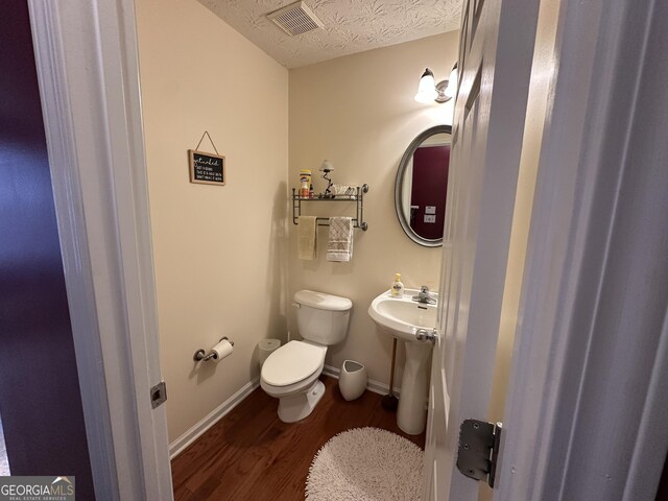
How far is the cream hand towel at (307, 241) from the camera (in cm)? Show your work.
Opposite edges: (306, 215), (306, 260)
Physical size ~ 33.0 cm
Size in the image = 260 - 215 = 45 px
Focal length ~ 270 px
Depth = focal length * physical size / size in the image = 270 * 33.0 / 45 = 198.0 cm
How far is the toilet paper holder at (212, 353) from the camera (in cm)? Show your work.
Opposite edges: (194, 361), (233, 342)
Physical size ~ 26.5 cm
Size in the image = sqrt((233 - 194)**2 + (361 - 342)**2) = 43 px
Depth = focal length * physical size / size in the image = 270 * 26.5 / 43 = 166.4 cm
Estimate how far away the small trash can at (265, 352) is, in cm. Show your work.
Opposite edges: (280, 341), (258, 366)
Physical size ~ 25.4 cm
Size in the image = sqrt((280 - 258)**2 + (366 - 341)**2) = 33 px
Depth = focal length * physical size / size in the image = 270 * 25.4 / 33 = 207.8 cm
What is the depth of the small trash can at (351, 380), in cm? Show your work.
Opposite edges: (351, 360), (351, 401)
Physical size ~ 29.6 cm
Size in the image = 401 - 360 = 41 px
Depth = focal length * physical size / size in the image = 270 * 29.6 / 41 = 194.9 cm
